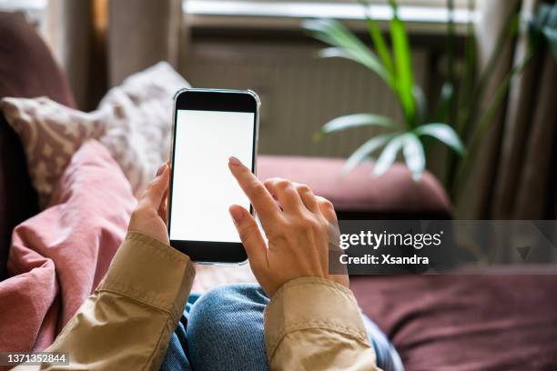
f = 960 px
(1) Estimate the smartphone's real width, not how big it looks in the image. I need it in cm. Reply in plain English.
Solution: Just about 6.7 cm.
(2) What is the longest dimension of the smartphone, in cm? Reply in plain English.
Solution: That's around 14.0 cm.
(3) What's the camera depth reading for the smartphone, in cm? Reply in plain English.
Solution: Close to 78.0 cm.
